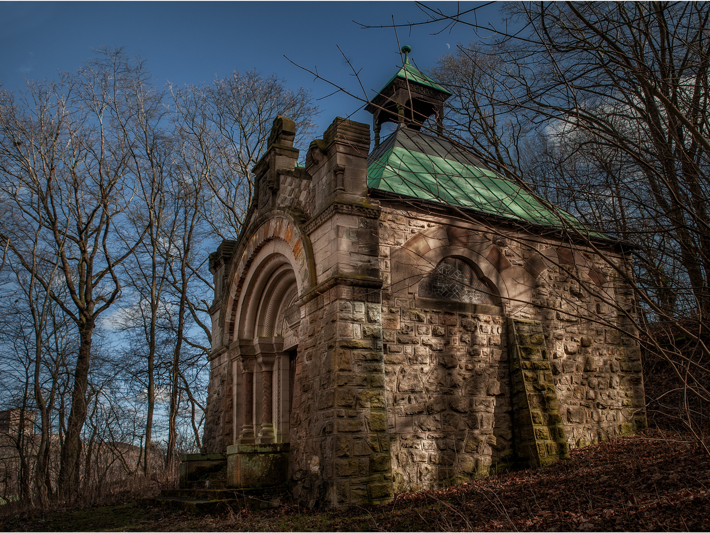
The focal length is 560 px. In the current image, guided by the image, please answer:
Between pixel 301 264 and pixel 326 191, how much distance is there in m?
1.32

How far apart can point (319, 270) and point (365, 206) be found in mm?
1253

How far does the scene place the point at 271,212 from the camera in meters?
10.8

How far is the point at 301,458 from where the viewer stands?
8.55 m

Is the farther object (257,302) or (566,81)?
(257,302)

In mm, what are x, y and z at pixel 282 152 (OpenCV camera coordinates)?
(-1459, -2283, 11194)

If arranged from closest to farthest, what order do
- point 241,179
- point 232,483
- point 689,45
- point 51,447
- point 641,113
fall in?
point 689,45 → point 641,113 → point 232,483 → point 51,447 → point 241,179

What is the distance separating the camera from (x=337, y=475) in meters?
7.47

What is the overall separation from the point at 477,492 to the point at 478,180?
6.93 meters

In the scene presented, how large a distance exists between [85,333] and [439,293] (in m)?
10.2

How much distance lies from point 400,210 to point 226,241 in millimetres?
6062

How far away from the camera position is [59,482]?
13.0 meters

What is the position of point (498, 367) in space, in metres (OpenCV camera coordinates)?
(2.49, 1.76, 9.62)

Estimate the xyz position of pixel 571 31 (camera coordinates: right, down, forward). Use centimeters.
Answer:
(170, -185, 436)

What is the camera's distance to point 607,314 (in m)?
10.2

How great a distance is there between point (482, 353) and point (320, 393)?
3.04 metres

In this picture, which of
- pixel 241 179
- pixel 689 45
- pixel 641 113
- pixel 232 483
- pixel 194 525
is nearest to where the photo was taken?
pixel 689 45

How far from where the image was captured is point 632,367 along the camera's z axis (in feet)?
36.8

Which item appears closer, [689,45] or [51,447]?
[689,45]

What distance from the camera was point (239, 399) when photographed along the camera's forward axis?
11.8 meters

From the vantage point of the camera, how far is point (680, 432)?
995 centimetres

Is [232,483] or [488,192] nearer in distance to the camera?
[232,483]

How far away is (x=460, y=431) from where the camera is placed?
8.94 metres
